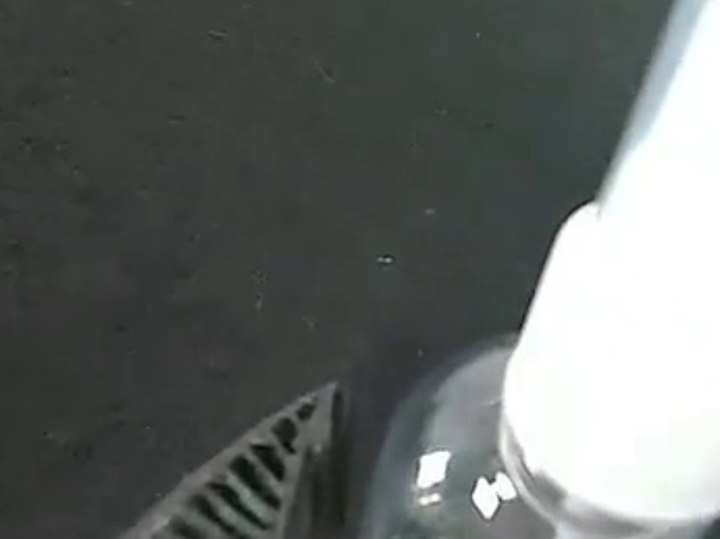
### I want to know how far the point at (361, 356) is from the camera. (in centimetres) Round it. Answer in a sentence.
The z-distance from the camera to the point at (361, 356) is 19 centimetres.

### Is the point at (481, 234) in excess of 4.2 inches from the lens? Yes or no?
Yes

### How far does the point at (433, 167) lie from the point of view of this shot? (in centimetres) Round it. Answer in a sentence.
The point at (433, 167) is at a depth of 22 centimetres.

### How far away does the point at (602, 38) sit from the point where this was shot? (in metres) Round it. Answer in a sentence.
The depth of the point at (602, 38) is 0.26 metres.

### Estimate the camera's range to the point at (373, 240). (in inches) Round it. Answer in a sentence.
From where the picture was taken, the point at (373, 240) is about 8 inches away.

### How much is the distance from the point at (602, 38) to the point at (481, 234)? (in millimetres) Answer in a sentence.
From the point at (602, 38) to the point at (481, 234) it is 84 millimetres.

